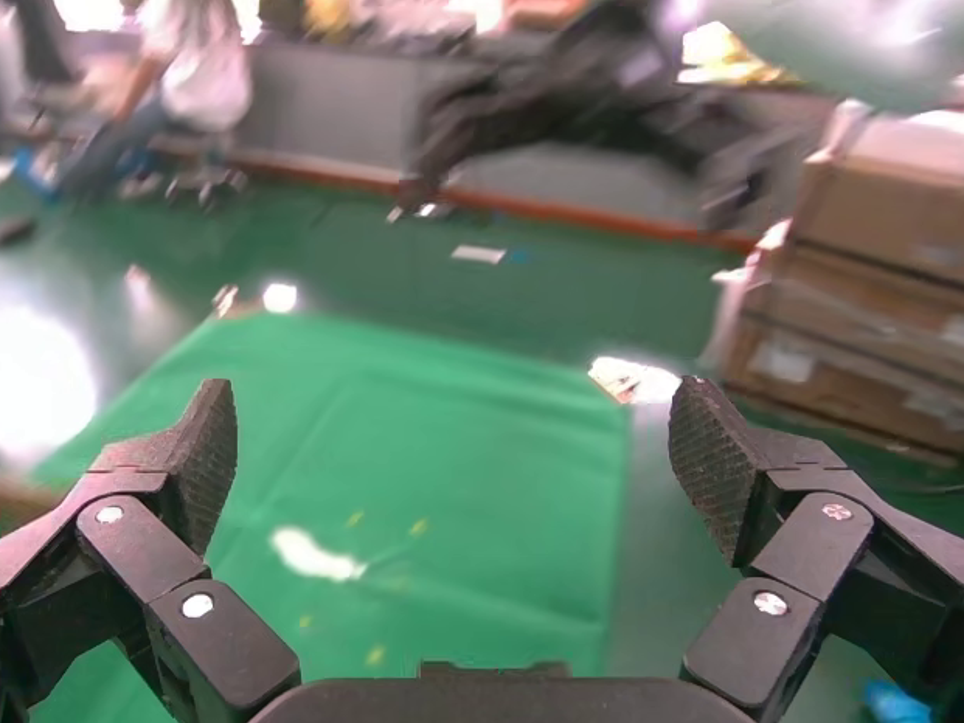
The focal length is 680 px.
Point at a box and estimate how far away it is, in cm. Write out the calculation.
Pixel: (935, 337)
Edge pixels: (884, 360), (911, 279)
Apparent span = sqrt((911 - 884)**2 + (360 - 279)**2) = 85 px
True span ~ 10.4 cm
Depth = focal length * true span / apparent span = 680 * 10.4 / 85 = 83.2 cm
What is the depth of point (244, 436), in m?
0.755
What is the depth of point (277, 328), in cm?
94.5
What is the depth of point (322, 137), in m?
2.000
